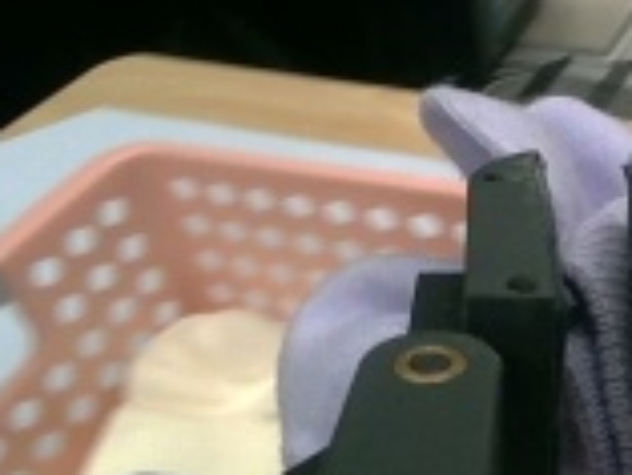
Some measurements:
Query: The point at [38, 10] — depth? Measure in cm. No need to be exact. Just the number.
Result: 141
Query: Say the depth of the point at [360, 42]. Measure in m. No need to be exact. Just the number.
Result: 1.44
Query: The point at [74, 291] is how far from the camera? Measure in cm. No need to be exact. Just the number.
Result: 30
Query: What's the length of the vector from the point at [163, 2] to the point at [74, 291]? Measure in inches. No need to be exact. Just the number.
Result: 52
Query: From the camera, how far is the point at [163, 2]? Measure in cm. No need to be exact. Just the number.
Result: 153
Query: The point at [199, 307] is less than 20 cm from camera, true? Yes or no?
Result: no
